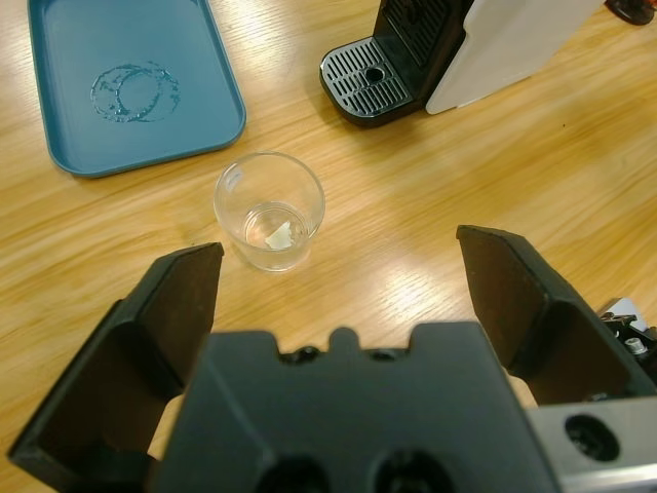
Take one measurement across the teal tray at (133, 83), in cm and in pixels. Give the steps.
True span ~ 17.2 cm
Edges: (39, 92), (227, 61)
Apparent span = sqrt((227 - 39)**2 + (92 - 61)**2) = 191 px
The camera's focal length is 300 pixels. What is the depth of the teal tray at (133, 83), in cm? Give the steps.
Distance = focal length * true span / apparent span = 300 * 17.2 / 191 = 27.0 cm
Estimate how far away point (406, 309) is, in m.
0.287
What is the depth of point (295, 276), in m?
0.276
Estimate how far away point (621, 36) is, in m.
0.426
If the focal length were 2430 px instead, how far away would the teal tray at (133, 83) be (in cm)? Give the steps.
Distance = focal length * true span / apparent span = 2430 * 17.2 / 191 = 218.8 cm
